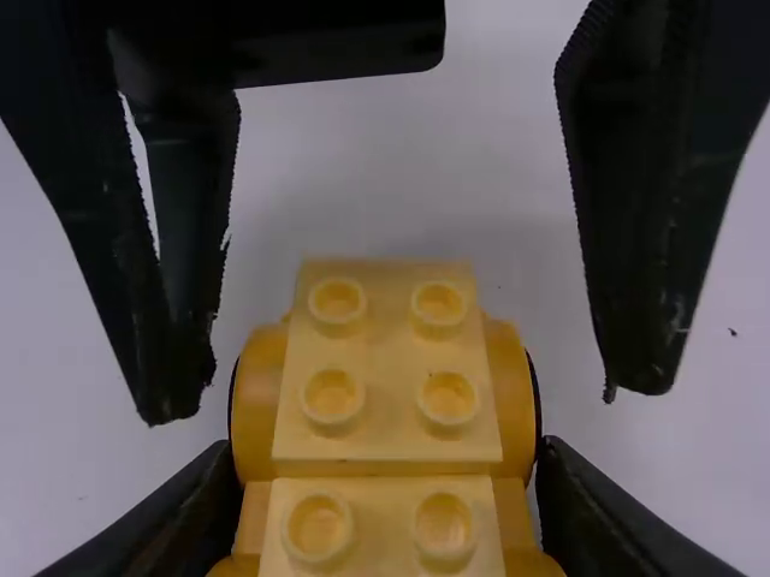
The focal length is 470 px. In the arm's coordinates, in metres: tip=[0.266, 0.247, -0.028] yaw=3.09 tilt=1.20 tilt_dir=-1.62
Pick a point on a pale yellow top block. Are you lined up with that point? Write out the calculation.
Pale yellow top block: pixel (365, 343)
Spot straight below the gripper: (389, 466)
Offset right in the image ≈ -0.003 m
Offset up in the image ≈ 0.009 m
Image right, in the arm's axes = (cos(yaw), sin(yaw)) = (cos(3.09), sin(3.09)) = (-0.999, 0.052)
Image up, in the arm's axes = (-sin(yaw), cos(yaw)) = (-0.052, -0.999)
Move = offset right · image right + offset up · image up = -0.003 · (-0.999, 0.052) + 0.009 · (-0.052, -0.999) = (0.003, -0.009) m
Target = tip + move = (0.266, 0.247) + (0.003, -0.009) = (0.269, 0.238) m
Distance to move = √(0.003² + (-0.009)²) = 0.009 m
Lined up (within 0.02 m)? 0.009 < 0.02, so yes
